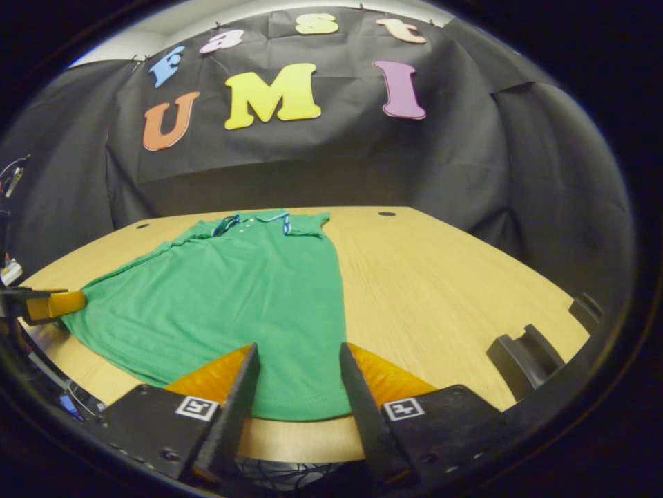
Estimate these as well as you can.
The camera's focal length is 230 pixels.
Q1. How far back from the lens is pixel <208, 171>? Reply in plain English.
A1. It's about 668 mm away.

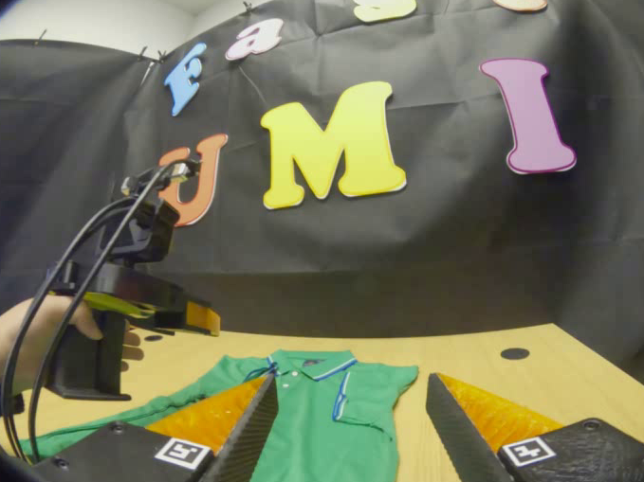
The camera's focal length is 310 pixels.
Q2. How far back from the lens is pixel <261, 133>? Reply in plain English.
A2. It's about 757 mm away.

